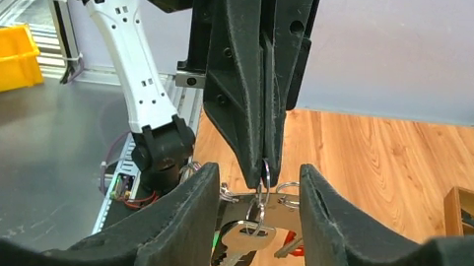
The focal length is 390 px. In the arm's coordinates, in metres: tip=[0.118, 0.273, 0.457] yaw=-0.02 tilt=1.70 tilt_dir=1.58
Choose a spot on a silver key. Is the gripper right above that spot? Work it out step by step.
Silver key: pixel (239, 240)
Going straight down, the gripper lands at: (242, 239)
Gap right in the picture ≈ 0.000 m
Gap up in the picture ≈ 0.003 m
Picture right, in the arm's axes = (cos(yaw), sin(yaw)) = (cos(-0.02), sin(-0.02)) = (1.000, -0.020)
Picture up, in the arm's axes = (-sin(yaw), cos(yaw)) = (0.020, 1.000)
Move = gap right × picture right + gap up × picture up = 0.000 × (1.000, -0.020) + 0.003 × (0.020, 1.000) = (0.000, 0.003) m
Target = tip + move = (0.118, 0.273) + (0.000, 0.003) = (0.118, 0.276) m
Length of the move = √(0.000² + 0.003²) = 0.003 m
Lined up (within 0.02 m)? 0.003 < 0.02, so yes
